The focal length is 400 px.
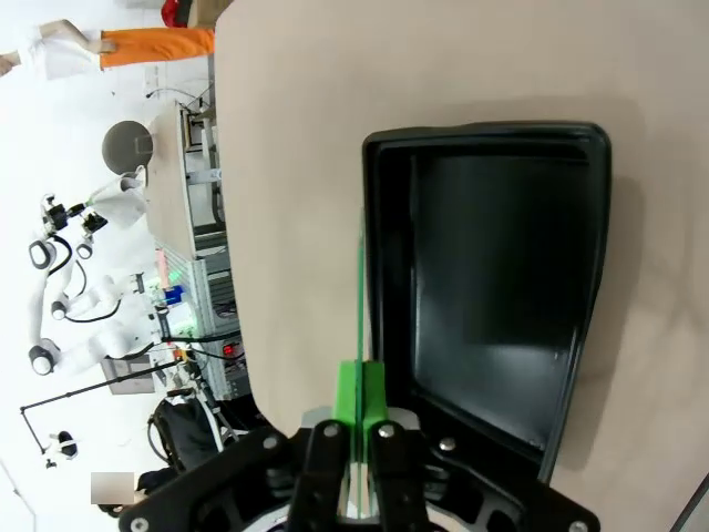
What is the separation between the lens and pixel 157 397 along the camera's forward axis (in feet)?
8.476

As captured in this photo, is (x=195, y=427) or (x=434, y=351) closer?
(x=434, y=351)

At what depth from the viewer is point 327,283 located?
1.130ft

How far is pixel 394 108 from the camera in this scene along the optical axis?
0.772 feet

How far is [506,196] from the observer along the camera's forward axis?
18.6 centimetres

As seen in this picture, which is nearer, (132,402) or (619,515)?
(619,515)

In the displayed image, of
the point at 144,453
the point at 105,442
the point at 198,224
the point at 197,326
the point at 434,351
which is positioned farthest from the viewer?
the point at 144,453

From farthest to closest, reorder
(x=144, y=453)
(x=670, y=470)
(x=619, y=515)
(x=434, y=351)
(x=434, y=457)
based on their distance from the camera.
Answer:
(x=144, y=453) > (x=434, y=351) > (x=619, y=515) > (x=670, y=470) > (x=434, y=457)

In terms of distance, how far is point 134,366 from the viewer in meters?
2.171

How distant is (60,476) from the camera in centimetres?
211.8

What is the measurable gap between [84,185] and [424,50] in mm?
2940

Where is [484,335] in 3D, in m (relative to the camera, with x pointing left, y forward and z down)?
(-0.075, 0.217, 0.034)

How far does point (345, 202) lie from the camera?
0.299m

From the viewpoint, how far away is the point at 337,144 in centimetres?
29.1

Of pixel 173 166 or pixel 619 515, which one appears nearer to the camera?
pixel 619 515

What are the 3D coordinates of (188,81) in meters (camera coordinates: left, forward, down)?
(1.299, 2.679, -1.531)

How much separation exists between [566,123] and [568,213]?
0.046 meters

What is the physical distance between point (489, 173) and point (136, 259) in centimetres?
265.0

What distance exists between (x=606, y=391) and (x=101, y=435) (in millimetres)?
3110

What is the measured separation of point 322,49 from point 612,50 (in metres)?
0.221

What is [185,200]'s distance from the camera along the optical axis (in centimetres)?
128.6

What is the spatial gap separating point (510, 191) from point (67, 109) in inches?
121.71

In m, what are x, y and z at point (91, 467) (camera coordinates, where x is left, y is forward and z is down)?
(1.960, 2.255, 1.424)
